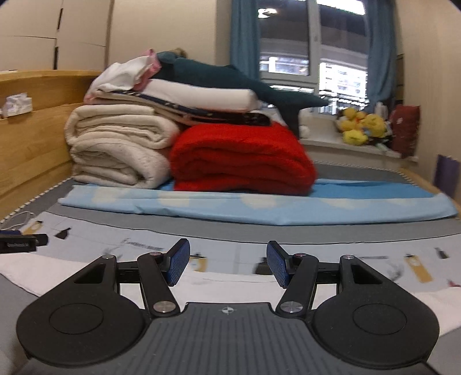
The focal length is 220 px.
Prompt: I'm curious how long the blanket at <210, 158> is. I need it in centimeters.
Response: That's around 53.1 cm.

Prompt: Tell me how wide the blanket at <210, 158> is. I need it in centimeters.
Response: Around 24.2 cm across.

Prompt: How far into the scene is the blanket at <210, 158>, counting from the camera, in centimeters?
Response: It's 77.9 cm away.

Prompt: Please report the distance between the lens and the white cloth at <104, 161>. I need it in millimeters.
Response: Depth: 846 mm.

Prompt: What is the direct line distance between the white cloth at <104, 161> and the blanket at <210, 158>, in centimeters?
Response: 49.3 cm or so.

